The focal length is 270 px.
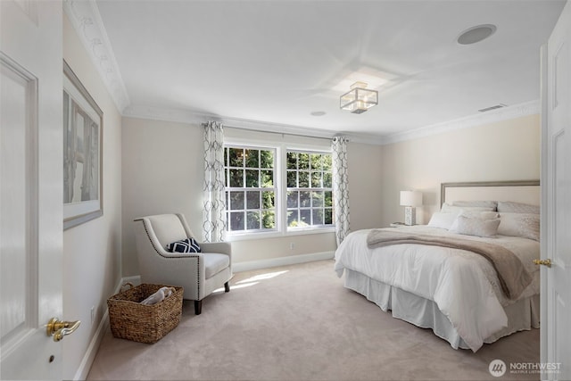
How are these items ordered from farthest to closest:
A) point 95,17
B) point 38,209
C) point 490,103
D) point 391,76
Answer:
point 490,103 > point 391,76 > point 95,17 > point 38,209

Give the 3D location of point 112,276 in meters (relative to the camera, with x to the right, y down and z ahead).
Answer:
(-1.93, 0.96, 3.02)

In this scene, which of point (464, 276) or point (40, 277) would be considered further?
point (464, 276)

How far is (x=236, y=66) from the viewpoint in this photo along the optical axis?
2.55m

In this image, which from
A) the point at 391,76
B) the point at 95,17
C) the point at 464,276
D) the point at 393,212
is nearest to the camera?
the point at 95,17

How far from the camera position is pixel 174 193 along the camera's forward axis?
155 inches

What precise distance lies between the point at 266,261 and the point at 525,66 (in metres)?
4.07

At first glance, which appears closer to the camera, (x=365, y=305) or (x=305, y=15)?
(x=305, y=15)

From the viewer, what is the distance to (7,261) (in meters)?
0.57

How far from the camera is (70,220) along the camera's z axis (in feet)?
5.32

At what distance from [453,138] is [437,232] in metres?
1.86

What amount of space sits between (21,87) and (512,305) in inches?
138

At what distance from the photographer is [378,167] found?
5.82 meters

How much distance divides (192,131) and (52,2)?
11.1 ft

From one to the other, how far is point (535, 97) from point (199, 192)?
462cm

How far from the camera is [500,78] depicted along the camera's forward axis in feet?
9.29

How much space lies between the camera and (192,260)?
2.85 m

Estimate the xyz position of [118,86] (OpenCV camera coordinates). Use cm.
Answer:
(-181, -112, 292)

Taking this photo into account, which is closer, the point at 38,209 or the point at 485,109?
the point at 38,209

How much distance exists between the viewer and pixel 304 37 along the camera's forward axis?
208cm

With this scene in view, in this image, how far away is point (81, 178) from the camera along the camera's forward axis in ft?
6.22

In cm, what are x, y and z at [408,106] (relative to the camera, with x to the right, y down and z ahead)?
(169, -116, 373)

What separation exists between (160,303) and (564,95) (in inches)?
115
